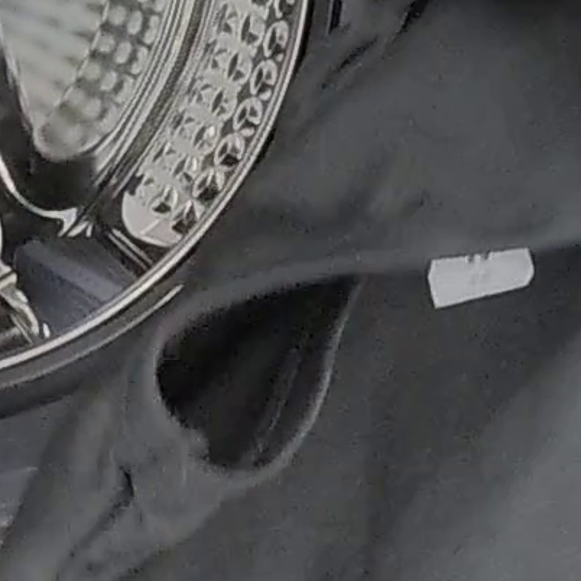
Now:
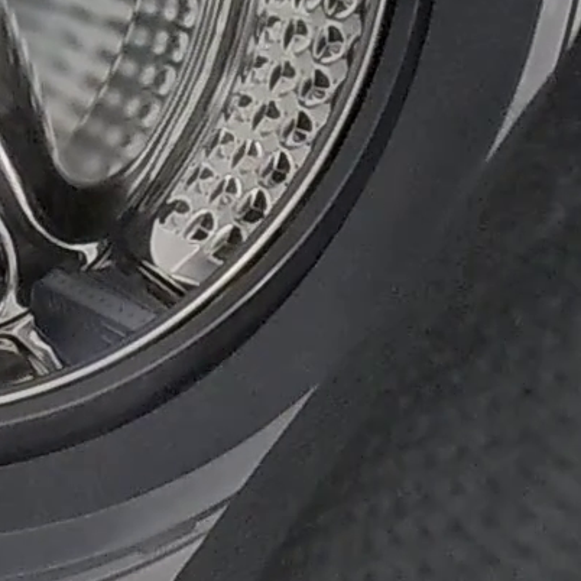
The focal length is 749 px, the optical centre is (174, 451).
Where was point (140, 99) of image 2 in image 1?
[110, 81]
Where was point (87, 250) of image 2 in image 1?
[64, 217]
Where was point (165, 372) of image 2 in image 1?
[114, 345]
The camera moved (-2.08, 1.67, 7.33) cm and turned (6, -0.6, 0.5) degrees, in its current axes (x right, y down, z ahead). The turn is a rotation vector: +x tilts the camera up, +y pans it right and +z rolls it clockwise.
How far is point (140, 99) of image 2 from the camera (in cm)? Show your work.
Match in image 1: (110, 81)
Lens distortion: too large to triangulate
Depth by eye ≈ 45.8 cm
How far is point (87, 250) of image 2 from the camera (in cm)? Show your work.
Match in image 1: (64, 217)
Lens distortion: too large to triangulate
Depth by eye ≈ 50.2 cm
